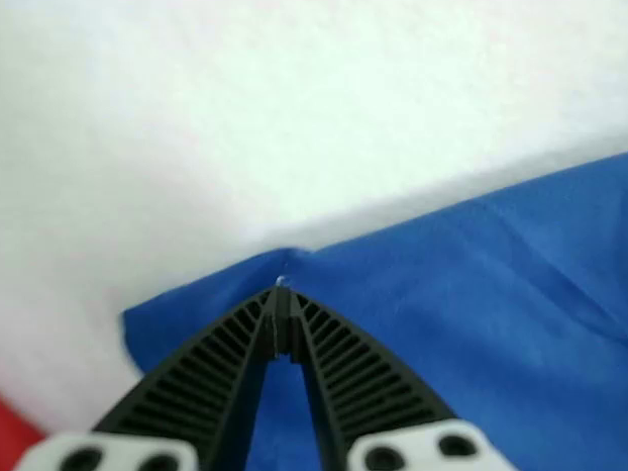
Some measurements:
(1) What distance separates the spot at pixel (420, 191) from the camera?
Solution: about 16.3 cm
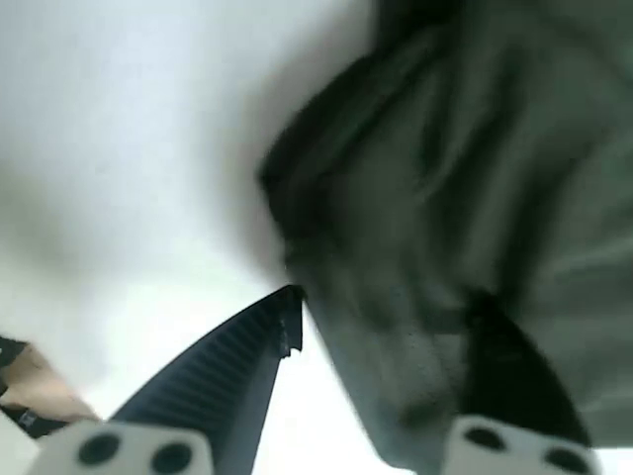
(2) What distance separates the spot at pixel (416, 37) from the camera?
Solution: about 8.3 cm
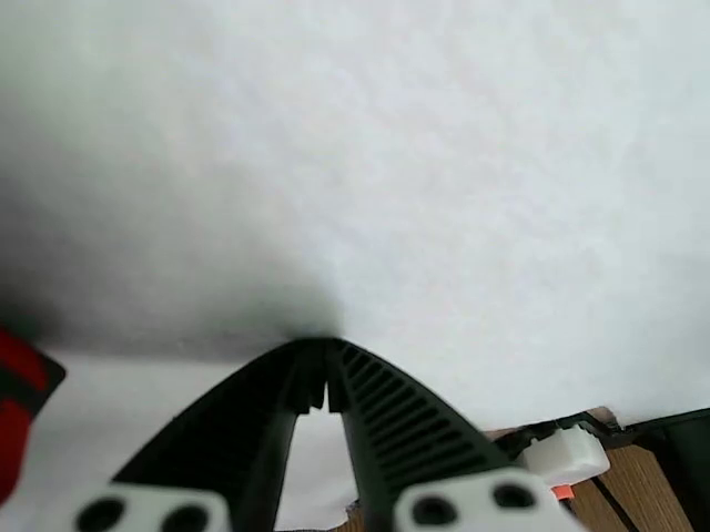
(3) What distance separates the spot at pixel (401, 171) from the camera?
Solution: about 10.1 cm
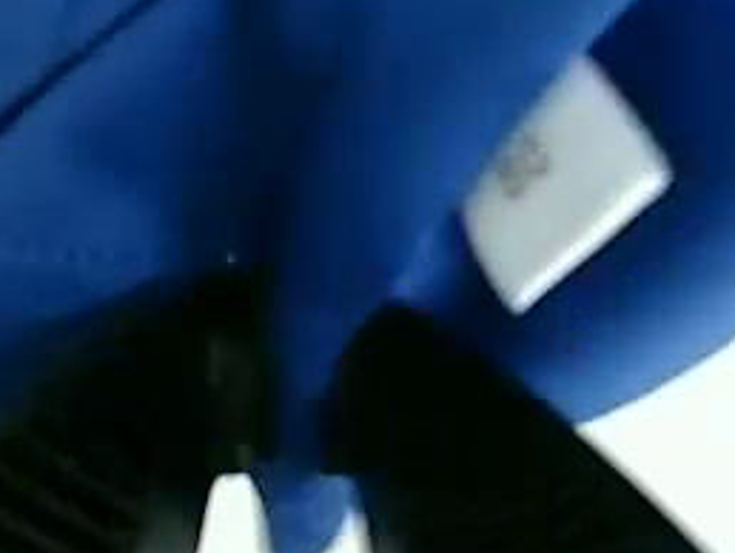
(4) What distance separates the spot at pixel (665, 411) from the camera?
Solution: about 15.5 cm
